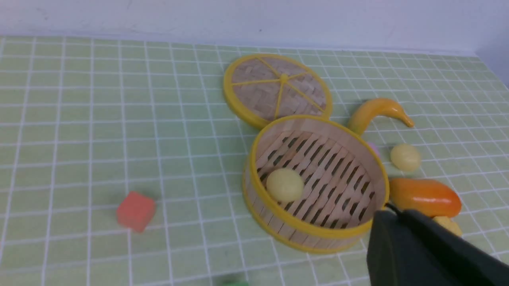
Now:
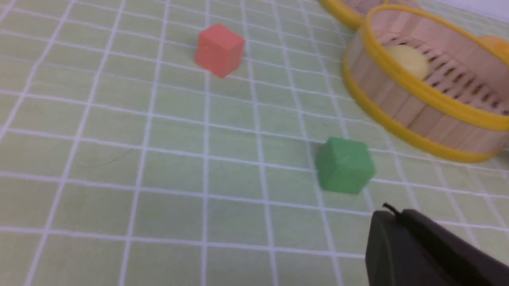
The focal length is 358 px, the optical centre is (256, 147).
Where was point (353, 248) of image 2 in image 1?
out of view
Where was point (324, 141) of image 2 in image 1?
[223, 272]
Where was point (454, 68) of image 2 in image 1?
[336, 153]
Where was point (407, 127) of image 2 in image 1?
[288, 239]
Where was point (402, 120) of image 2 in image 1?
[284, 236]
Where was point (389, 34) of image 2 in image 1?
[282, 134]
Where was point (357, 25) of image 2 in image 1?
[257, 124]
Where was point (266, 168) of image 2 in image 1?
out of view
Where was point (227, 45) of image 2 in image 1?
[138, 217]
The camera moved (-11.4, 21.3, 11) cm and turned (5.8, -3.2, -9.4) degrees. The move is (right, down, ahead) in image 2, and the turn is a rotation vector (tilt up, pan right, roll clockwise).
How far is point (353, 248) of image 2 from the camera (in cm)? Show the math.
Match in image 1: out of view, so can't triangulate
Estimated depth ≈ 27.9 cm
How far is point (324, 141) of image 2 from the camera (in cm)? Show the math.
Match in image 1: (223, 272)
Lens distortion: small
Without the rotation = (223, 272) rotated by (-5.8, 3.2, 9.4) degrees = (218, 308)
Shift in y = 308 − 141 = 167 px
Pixels from centre = 308 − 147 = 161 px
Depth = (focal length × move down − pixels from centre × move ahead) / shift = (358 × 21.3 − 161 × 11) / 167 = (7625.4 − 1771) / 167 = 5854.4 / 167 = 35.1 cm
